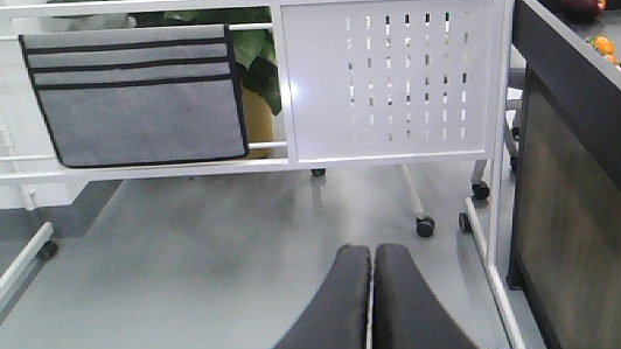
(1) Of the fruit @ x=581, y=4 and the grey fabric organiser @ x=128, y=96, which object has the smaller physical size? Format: JSON
Solution: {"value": "fruit"}
(2) Taking the grey fabric organiser @ x=128, y=96 as the fixed target, in which direction, right or left, must the fruit @ x=581, y=4 travel within the frame? Format: JSON
Solution: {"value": "left"}
(3) Take the fruit @ x=581, y=4 as the reference point: in the frame, is the grey fabric organiser @ x=128, y=96 up or down from it? Format: JSON
Solution: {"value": "down"}
